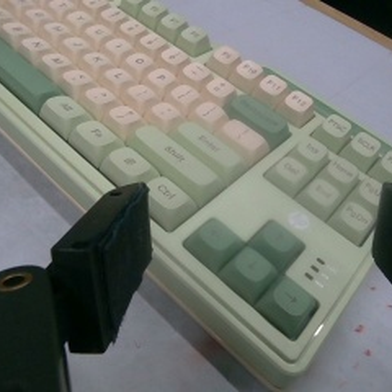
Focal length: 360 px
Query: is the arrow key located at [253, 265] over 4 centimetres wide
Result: No
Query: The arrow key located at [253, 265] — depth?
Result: 13.9 centimetres
